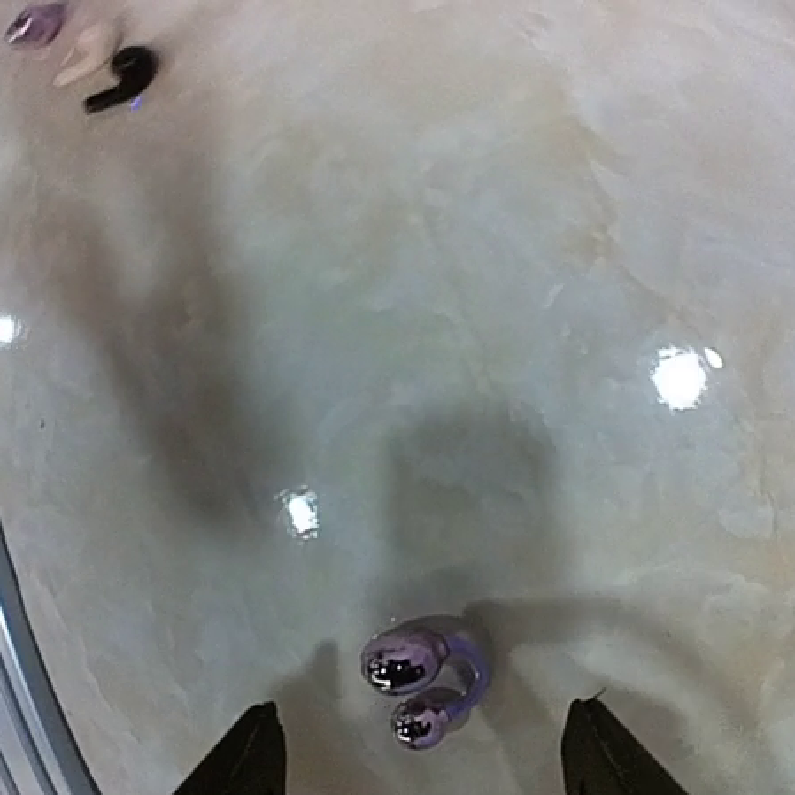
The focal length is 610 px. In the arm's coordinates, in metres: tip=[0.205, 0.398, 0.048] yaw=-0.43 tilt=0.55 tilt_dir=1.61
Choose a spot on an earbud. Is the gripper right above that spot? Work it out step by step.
Earbud: pixel (137, 66)
Going straight down, the gripper lands at: (465, 667)
Gap right in the picture ≈ -0.097 m
Gap up in the picture ≈ 0.170 m
Picture right, in the arm's axes = (cos(yaw), sin(yaw)) = (cos(-0.43), sin(-0.43)) = (0.909, -0.417)
Picture up, in the arm's axes = (-sin(yaw), cos(yaw)) = (0.417, 0.909)
Move = gap right * picture right + gap up * picture up = -0.097 * (0.909, -0.417) + 0.170 * (0.417, 0.909) = (-0.017, 0.195) m
Target = tip + move = (0.205, 0.398) + (-0.017, 0.195) = (0.188, 0.593) m
Distance to move = sqrt((-0.017)^2 + 0.195^2) = 0.196 m
Lined up (within 0.02 m)? 0.196 >= 0.02, so no
